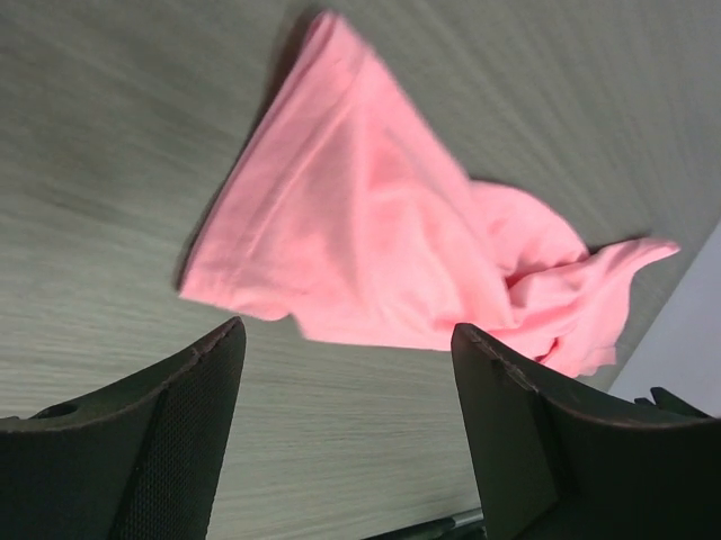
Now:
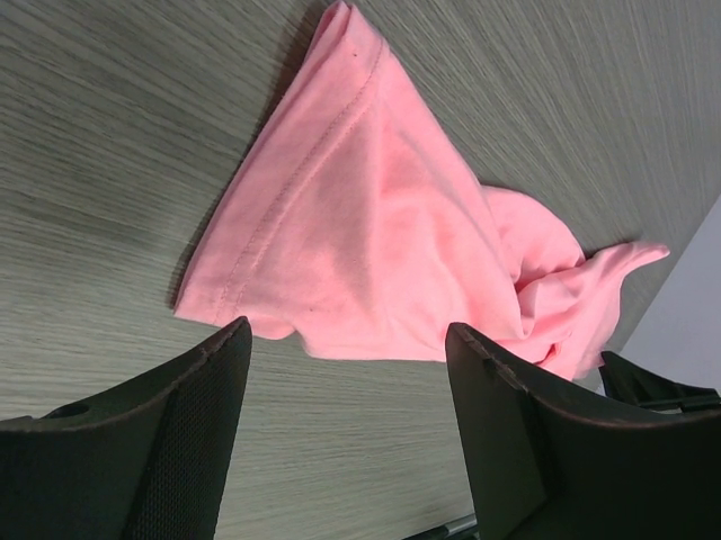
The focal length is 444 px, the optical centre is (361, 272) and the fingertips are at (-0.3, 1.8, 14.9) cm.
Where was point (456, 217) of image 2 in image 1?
[442, 210]
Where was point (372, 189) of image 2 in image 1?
[359, 183]
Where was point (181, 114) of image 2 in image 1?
[184, 116]
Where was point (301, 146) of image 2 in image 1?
[291, 144]
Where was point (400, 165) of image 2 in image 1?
[385, 161]
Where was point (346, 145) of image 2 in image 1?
[332, 142]
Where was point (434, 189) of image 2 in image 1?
[419, 183]
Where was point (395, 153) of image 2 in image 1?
[380, 150]
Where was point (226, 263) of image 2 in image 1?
[225, 249]
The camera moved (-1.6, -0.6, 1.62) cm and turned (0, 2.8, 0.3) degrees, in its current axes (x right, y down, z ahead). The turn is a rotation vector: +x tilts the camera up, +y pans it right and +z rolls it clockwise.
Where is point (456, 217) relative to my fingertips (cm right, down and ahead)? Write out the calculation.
Same point in image 1: (442, 210)
Lens distortion: small
Without the rotation = (442, 210) rotated by (0, -2.8, -0.3) degrees = (419, 210)
Disparity in x = 419 − 456 = -37 px
Pixels from centre = 419 − 361 = 58 px
Depth = (focal length × move right − pixels from centre × move ahead) ÷ disparity = (444 × (-1.6) − 58 × 1.62) ÷ (-37) = (-710.4 − 93.96) ÷ (-37) = -804.36 ÷ (-37) = 21.7 cm
Right of the camera = (x − centre x) × depth ÷ focal length = (456 − 361) × 21.7 ÷ 444 = 4.6 cm
Down from the camera = (y − centre y) × depth ÷ focal length = (217 − 272) × 21.7 ÷ 444 = -2.7 cm
From the fingertips = (right, down, depth) − fingertips = (4.6, -2.7, 21.7) − (-0.3, 1.8, 14.9) = (4.9, -4.5, 6.8) cm
Between the fingers? no
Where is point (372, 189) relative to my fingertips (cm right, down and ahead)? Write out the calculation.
Same point in image 1: (359, 183)
Lens distortion: small
Without the rotation = (359, 183) rotated by (0, -2.8, -0.3) degrees = (337, 183)
Disparity in x = 337 − 372 = -35 px
Pixels from centre = 337 − 361 = -24 px
Depth = (focal length × move right − pixels from centre × move ahead) ÷ disparity = (444 × (-1.6) − (-24) × 1.62) ÷ (-35) = (-710.4 − (-38.88)) ÷ (-35) = -671.52 ÷ (-35) = 19.2 cm
Right of the camera = (x − centre x) × depth ÷ focal length = (372 − 361) × 19.2 ÷ 444 = 0.5 cm
Down from the camera = (y − centre y) × depth ÷ focal length = (189 − 272) × 19.2 ÷ 444 = -3.6 cm
From the fingertips = (right, down, depth) − fingertips = (0.5, -3.6, 19.2) − (-0.3, 1.8, 14.9) = (0.8, -5.4, 4.3) cm
Between the fingers? no
